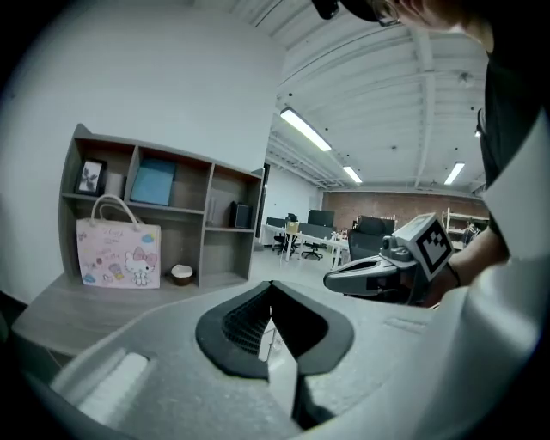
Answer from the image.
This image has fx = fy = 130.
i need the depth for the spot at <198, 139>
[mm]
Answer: I'd estimate 537 mm.
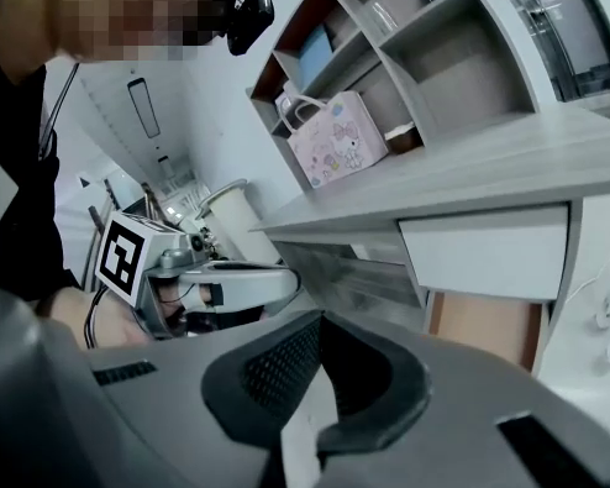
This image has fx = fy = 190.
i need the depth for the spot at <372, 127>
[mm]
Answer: I'd estimate 509 mm.
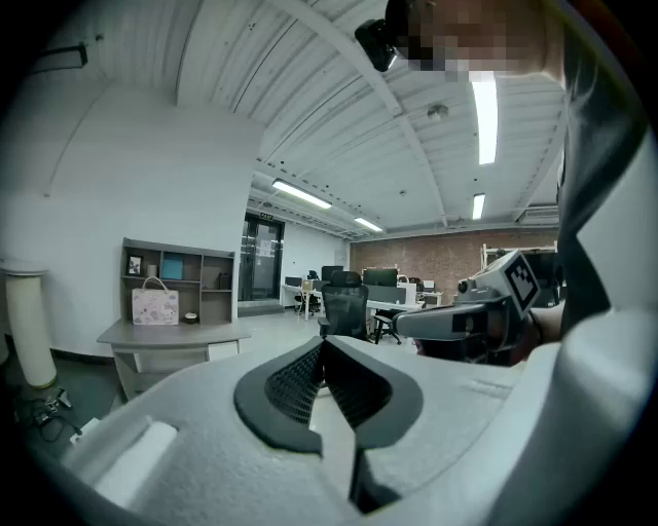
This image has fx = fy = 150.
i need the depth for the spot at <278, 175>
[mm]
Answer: I'd estimate 2391 mm.
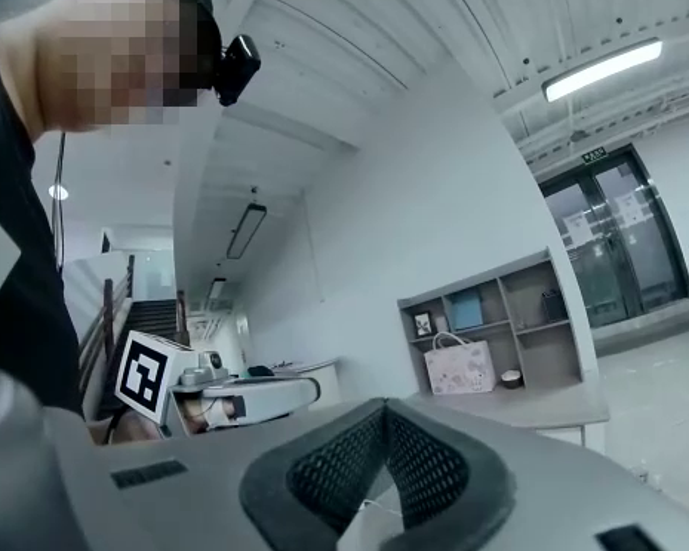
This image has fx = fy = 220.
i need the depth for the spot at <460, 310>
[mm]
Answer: I'd estimate 1078 mm.
